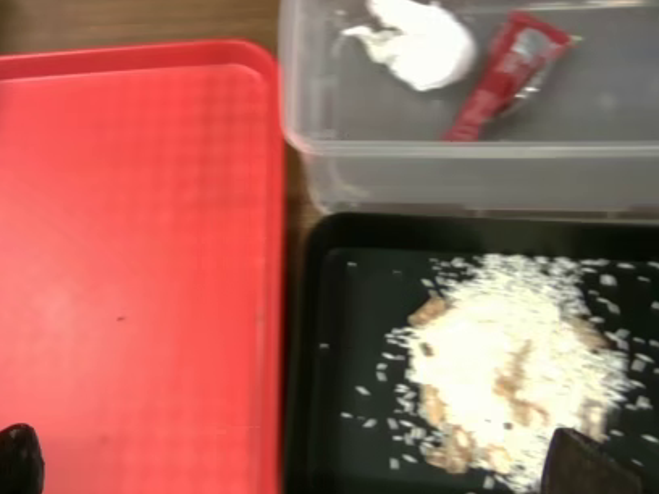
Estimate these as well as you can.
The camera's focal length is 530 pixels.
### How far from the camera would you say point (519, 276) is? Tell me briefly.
Point (519, 276) sits 352 millimetres from the camera.

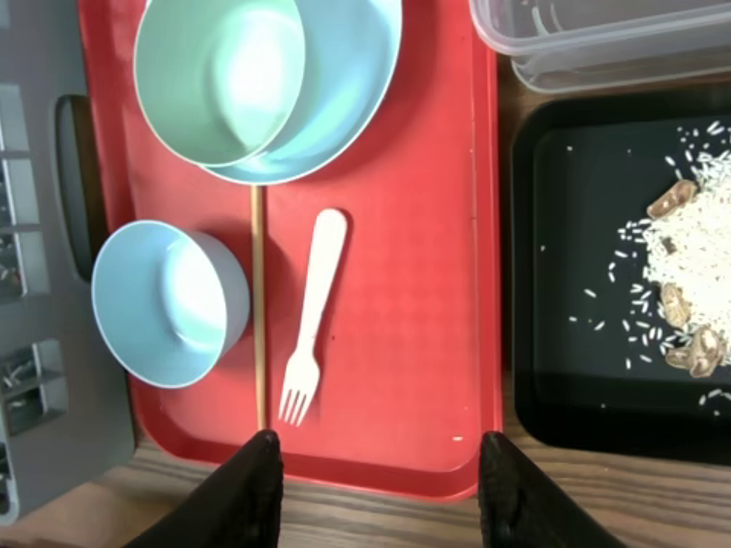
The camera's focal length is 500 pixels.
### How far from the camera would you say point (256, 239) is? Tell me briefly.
Point (256, 239) sits 356 millimetres from the camera.

